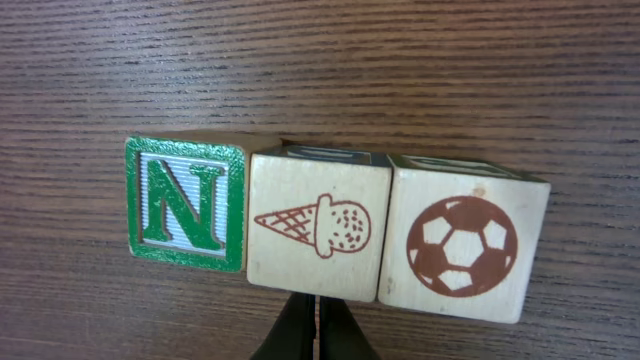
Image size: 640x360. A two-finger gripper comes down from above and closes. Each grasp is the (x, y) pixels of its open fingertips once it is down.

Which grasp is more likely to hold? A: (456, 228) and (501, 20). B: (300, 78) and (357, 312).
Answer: B

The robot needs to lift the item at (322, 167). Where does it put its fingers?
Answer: [[317, 285], [335, 106]]

